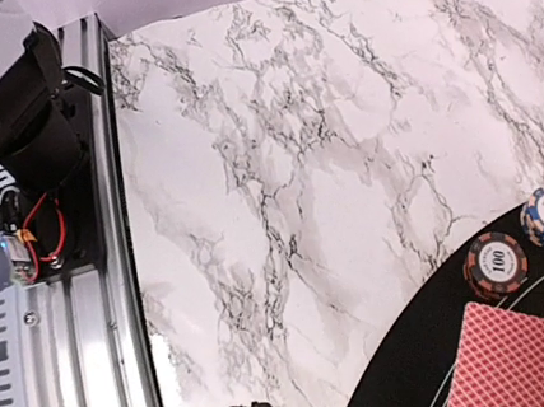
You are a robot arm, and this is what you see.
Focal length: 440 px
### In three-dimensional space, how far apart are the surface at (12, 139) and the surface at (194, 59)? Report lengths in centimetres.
20.0 centimetres

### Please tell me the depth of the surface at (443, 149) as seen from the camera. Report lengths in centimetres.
31.1 centimetres

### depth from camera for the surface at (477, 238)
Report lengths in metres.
0.253 metres

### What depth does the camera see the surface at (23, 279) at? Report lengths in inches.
11.1 inches

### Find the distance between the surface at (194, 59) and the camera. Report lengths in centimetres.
38.5 centimetres

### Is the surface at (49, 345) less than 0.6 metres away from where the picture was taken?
yes

